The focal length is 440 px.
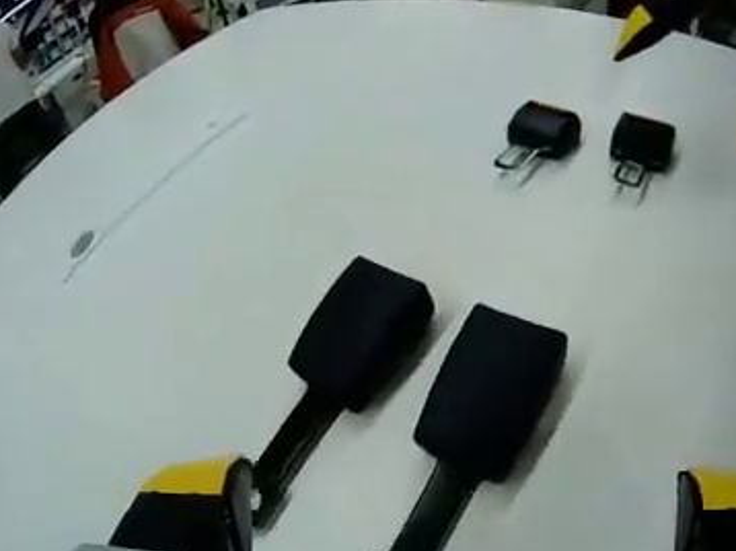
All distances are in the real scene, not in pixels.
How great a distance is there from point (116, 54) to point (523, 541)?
1.877 meters

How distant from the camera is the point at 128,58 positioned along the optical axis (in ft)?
4.480

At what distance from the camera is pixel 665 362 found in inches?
7.16

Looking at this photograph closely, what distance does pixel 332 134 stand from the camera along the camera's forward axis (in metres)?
0.390

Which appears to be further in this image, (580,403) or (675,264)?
(675,264)

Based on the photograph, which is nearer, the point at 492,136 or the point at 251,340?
the point at 251,340

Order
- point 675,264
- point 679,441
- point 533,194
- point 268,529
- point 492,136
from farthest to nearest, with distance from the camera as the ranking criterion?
point 492,136 → point 533,194 → point 675,264 → point 268,529 → point 679,441

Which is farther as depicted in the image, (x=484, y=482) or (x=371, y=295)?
(x=371, y=295)

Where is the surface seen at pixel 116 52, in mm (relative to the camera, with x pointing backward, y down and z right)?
(-1341, -840, -1044)

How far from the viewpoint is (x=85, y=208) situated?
45.3 cm

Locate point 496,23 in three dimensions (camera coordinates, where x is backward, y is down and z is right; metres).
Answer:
(-0.512, -0.352, 0.165)

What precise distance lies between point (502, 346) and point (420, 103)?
28.8cm

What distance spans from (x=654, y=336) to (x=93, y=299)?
1.389 feet

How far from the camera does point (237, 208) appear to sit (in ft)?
1.156

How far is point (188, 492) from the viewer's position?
86 mm

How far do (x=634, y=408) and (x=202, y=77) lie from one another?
2.380 feet

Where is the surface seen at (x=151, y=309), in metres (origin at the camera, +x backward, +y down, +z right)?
(-0.303, 0.026, -0.167)

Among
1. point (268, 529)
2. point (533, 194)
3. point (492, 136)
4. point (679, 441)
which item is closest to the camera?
point (679, 441)

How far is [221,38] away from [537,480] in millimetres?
952

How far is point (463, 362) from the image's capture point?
0.184 meters

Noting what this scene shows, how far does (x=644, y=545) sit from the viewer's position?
5.20 inches

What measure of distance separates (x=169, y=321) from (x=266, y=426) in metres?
0.120

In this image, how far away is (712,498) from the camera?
0.220 ft
